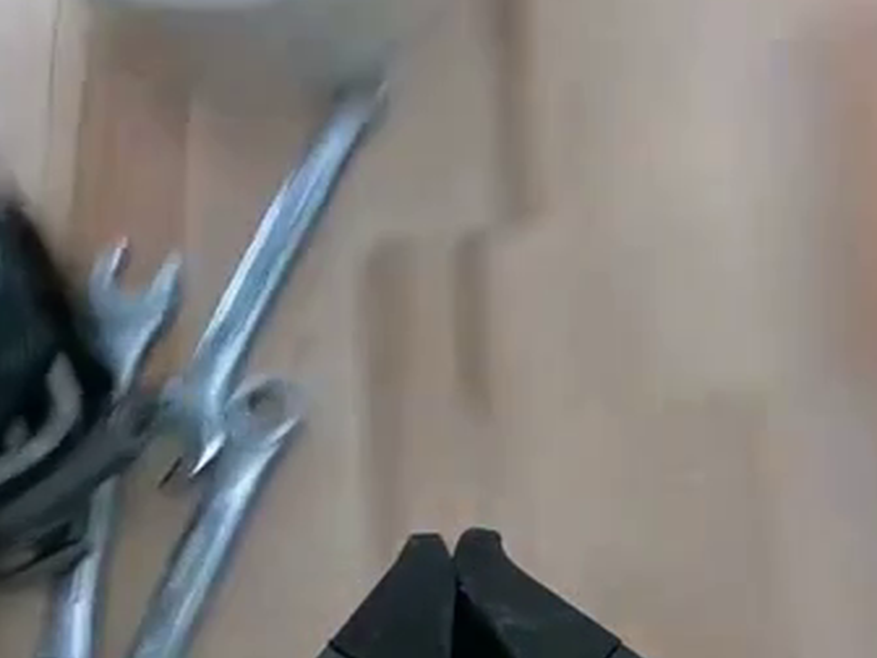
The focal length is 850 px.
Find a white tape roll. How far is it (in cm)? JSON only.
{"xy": [257, 19], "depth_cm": 19.3}
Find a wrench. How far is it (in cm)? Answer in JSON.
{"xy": [262, 411], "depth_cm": 19.2}
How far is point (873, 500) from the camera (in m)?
0.170
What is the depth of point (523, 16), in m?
0.210
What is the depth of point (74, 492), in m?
0.164
